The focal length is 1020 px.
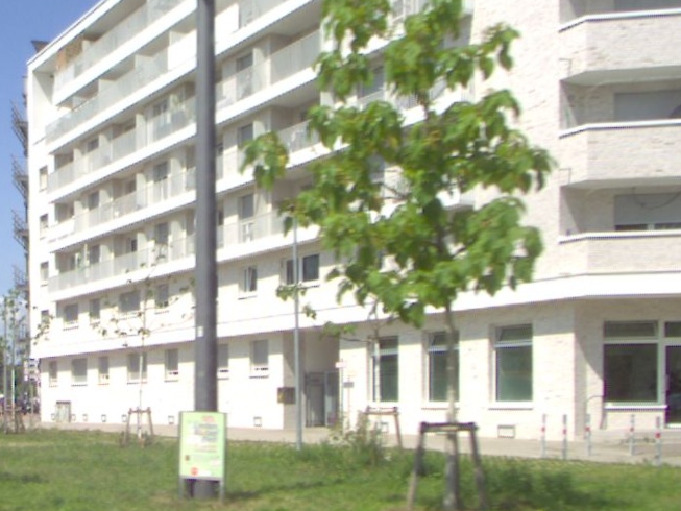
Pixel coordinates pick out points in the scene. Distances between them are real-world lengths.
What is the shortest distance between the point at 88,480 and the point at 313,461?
18.2ft

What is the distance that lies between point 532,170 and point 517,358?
22184mm

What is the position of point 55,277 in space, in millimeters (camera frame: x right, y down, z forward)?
(-15942, 959, 56998)

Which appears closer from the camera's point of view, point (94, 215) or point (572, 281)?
point (572, 281)

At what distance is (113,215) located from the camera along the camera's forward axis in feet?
169

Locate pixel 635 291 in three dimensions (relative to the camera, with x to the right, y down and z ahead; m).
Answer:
(7.44, 1.06, 29.81)

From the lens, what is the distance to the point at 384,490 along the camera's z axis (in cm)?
1507

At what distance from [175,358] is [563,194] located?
22.8m

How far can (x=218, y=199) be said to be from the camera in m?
14.3

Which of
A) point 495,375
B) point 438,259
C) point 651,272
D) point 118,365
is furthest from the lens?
point 118,365

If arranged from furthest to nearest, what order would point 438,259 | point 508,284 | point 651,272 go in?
point 651,272, point 438,259, point 508,284

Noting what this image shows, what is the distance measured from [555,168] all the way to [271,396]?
30.5 metres

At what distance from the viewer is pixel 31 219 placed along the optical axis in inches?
2428

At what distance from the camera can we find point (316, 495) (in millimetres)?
14496

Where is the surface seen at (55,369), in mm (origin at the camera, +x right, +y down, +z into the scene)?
(-16801, 6296, 59702)

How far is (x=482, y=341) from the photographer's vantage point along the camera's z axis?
33.2 m

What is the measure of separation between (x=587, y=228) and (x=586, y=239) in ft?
4.38

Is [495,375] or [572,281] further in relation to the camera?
[495,375]

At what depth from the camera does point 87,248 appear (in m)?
54.5

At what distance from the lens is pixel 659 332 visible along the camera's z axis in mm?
31392

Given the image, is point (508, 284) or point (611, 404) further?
point (611, 404)

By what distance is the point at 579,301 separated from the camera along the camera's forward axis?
1215 inches

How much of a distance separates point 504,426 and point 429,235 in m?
22.1
